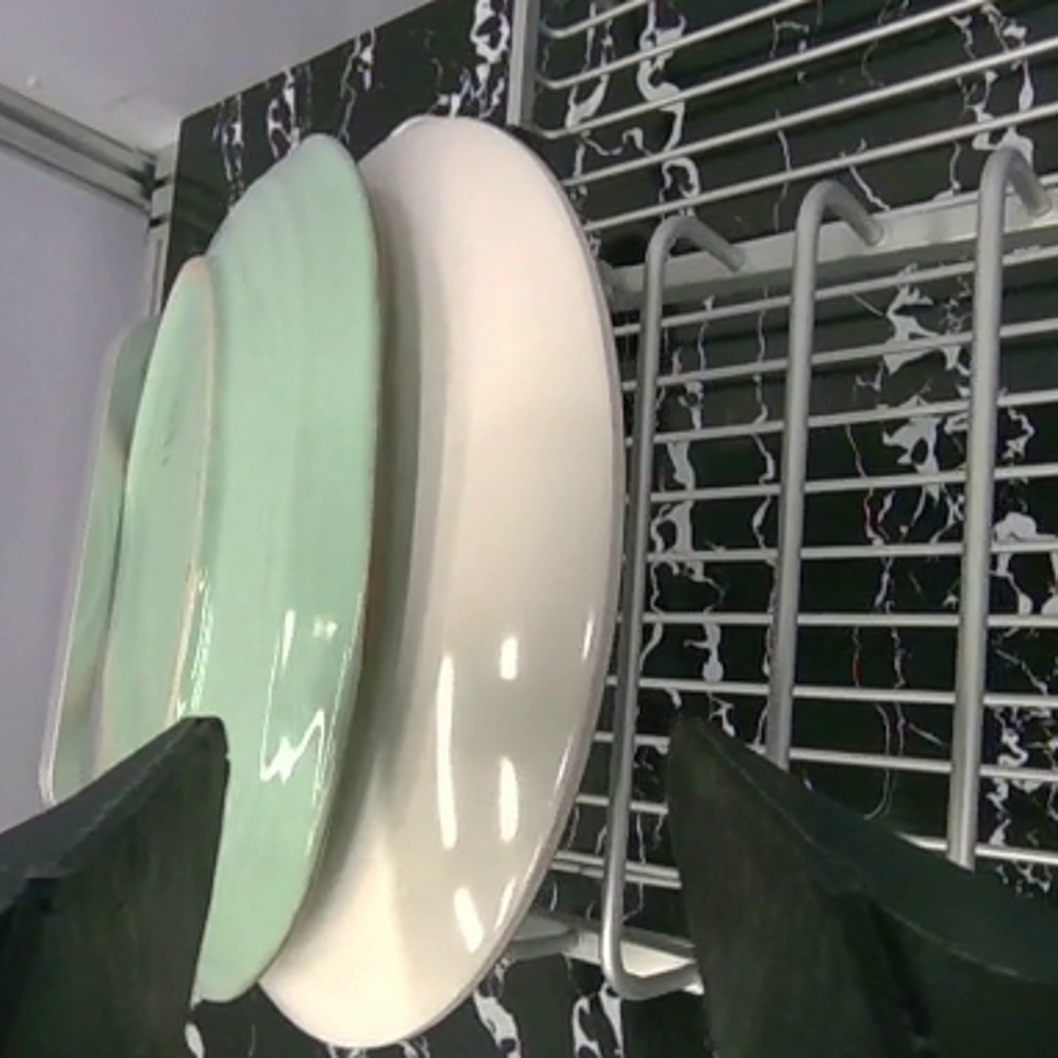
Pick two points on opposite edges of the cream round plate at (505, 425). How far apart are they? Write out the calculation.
True span ~ 15.9 cm
Edge pixels: (410, 1034), (517, 143)
Apparent span = sqrt((517 - 410)**2 + (1034 - 143)**2) = 897 px
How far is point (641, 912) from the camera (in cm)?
44.9
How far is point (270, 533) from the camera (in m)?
0.18
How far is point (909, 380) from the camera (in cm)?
40.5
